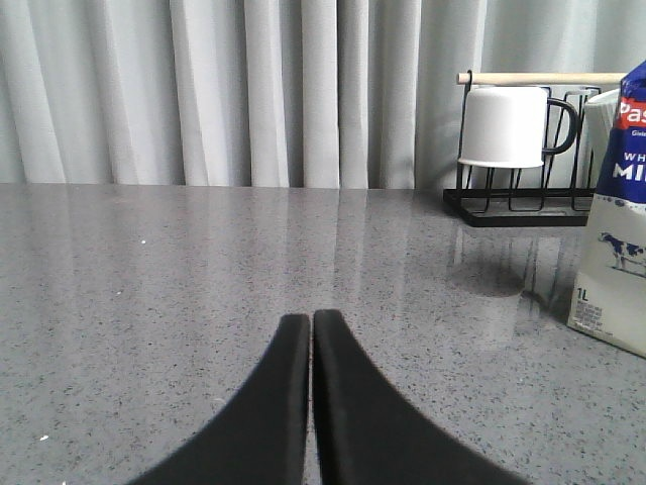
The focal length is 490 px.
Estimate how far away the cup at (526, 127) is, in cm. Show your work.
Actual size ≈ 12.6 cm
Edge pixels: (463, 127), (576, 127)
Apparent size = 576 − 463 = 113 px
Depth = focal length × actual size / apparent size = 490 × 12.6 / 113 = 54.6 cm
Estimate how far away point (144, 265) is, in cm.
49.0
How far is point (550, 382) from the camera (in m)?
0.316
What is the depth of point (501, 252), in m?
0.527
